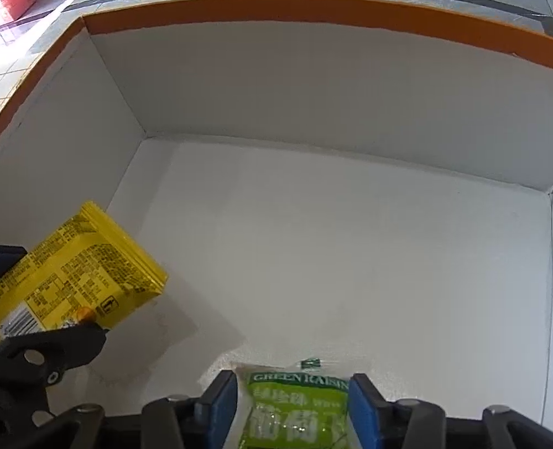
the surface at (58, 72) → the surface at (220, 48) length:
9.2 centimetres.
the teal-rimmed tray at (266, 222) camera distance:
Not visible.
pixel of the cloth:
No cloth in this image.
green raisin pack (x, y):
(297, 423)
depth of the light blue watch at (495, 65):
Can't see any light blue watch.
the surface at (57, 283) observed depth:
15.9 centimetres.
